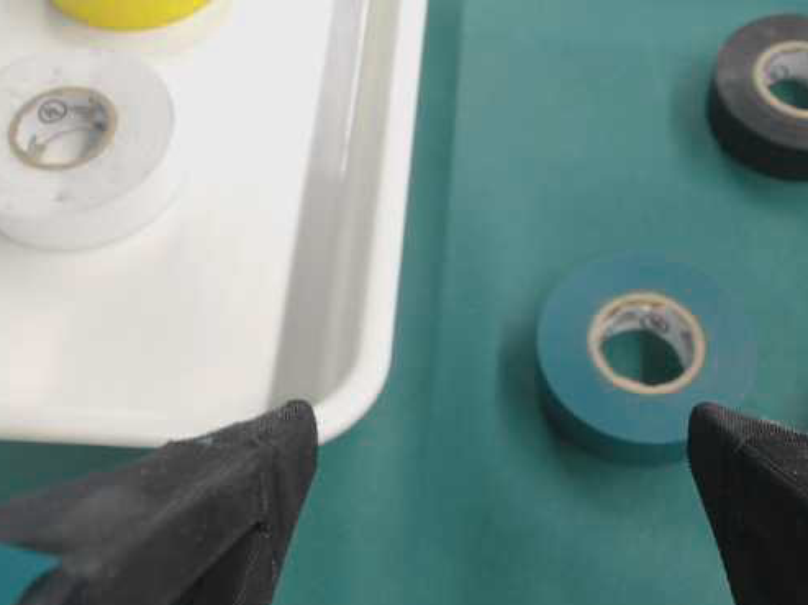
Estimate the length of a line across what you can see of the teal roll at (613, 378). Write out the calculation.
Real size ≈ 7.1 cm
Edges: (561, 431), (711, 282)
Size in the image = √((711 − 561)² + (431 − 282)²) = 211 px
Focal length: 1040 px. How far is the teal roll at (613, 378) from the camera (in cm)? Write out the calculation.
Depth = focal length × real size ÷ size in the image = 1040 × 7.1 ÷ 211 = 35.0 cm
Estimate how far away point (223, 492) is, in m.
0.123
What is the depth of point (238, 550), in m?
0.141
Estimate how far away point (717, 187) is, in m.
0.384
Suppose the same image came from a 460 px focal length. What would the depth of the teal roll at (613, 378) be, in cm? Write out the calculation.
Depth = focal length × real size ÷ size in the image = 460 × 7.1 ÷ 211 = 15.5 cm
